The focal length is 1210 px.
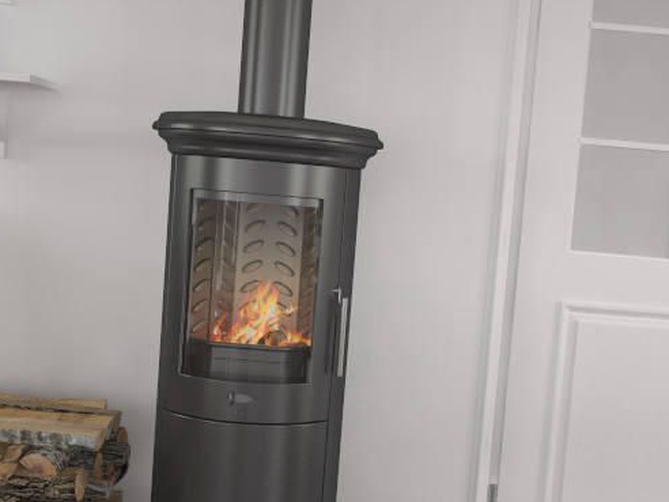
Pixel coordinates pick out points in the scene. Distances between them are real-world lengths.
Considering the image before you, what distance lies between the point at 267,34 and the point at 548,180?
0.92 metres

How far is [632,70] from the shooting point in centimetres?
331

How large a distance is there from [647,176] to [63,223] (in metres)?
1.63

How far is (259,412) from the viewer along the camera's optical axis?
279 cm

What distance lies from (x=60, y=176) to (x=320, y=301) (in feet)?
3.16

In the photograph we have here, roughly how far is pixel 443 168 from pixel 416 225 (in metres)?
0.17

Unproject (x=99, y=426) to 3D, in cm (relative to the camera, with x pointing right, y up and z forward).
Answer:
(-55, -42, 289)

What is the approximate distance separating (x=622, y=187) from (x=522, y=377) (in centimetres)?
60

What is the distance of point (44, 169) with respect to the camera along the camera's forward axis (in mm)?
3394

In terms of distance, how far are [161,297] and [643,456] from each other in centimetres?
143

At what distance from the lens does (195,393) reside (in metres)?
2.82

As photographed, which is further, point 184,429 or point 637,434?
point 637,434

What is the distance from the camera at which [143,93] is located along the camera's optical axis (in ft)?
11.1

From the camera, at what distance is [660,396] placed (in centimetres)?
333

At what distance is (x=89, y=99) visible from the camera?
338cm

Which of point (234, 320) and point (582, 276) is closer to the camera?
point (234, 320)

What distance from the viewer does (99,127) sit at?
338 cm

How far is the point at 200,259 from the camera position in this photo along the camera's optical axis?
2809 millimetres

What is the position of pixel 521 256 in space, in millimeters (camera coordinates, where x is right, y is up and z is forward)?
(521, -15, 3336)

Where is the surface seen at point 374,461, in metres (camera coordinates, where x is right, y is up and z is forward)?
(0.11, -0.60, 3.38)

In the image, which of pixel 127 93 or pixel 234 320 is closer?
pixel 234 320
